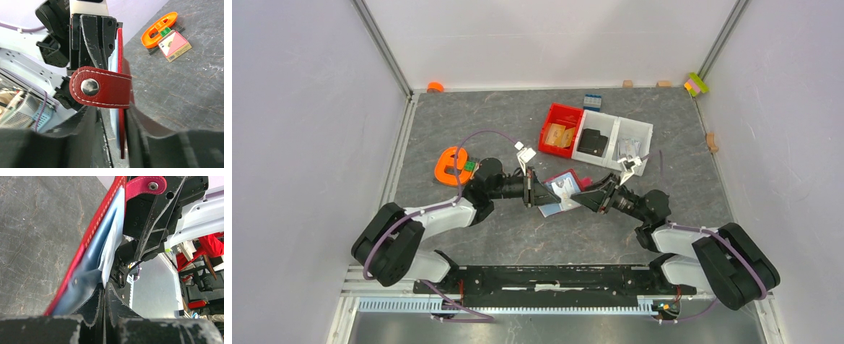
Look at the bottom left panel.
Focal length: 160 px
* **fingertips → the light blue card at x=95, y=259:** 3 centimeters
